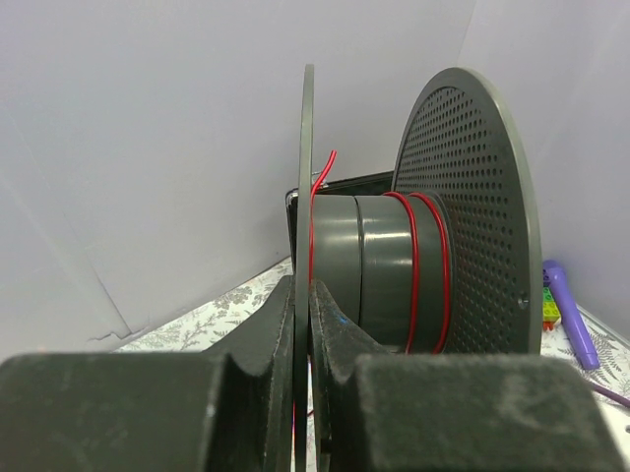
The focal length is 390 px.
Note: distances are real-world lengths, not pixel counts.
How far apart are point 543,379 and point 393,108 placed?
0.835 m

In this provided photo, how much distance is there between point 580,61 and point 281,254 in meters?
0.650

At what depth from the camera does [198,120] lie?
55.8 centimetres

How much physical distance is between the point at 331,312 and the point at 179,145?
52.1 centimetres

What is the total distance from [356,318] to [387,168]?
31.12 inches

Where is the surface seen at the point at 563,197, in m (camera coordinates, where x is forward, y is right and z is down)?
(0.750, 0.503, -0.083)

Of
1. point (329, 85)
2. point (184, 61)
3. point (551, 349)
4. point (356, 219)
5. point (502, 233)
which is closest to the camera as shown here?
point (502, 233)

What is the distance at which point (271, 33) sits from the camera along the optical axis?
547mm

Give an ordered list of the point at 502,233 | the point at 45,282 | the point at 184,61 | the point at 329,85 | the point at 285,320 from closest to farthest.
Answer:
1. the point at 285,320
2. the point at 502,233
3. the point at 184,61
4. the point at 45,282
5. the point at 329,85

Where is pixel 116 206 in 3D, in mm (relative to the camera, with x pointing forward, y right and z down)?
(560, -278, -49)

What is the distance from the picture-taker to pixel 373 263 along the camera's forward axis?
17.3 cm

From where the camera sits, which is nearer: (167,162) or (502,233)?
(502,233)

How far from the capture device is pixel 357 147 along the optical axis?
810 mm

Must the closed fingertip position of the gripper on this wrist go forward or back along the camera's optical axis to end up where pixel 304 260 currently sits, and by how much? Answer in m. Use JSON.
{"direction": "back", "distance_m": 0.036}

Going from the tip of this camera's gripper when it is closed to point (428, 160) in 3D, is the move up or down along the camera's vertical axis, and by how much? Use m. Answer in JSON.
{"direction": "up", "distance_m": 0.056}

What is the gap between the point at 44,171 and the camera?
18.59 inches

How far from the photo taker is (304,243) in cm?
11.5

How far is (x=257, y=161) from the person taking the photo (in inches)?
26.42

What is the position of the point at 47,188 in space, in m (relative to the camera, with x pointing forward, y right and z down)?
(0.486, -0.330, -0.065)

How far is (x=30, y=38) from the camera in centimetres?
39.3

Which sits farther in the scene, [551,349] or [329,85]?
[551,349]

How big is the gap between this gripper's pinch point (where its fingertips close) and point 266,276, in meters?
0.702

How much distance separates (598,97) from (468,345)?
27.66 inches

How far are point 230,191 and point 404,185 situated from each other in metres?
0.489

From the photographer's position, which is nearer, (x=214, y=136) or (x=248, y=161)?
(x=214, y=136)

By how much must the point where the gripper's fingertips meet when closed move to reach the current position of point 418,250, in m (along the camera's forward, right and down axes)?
(0.022, 0.051, -0.013)

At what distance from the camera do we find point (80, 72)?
0.435 m
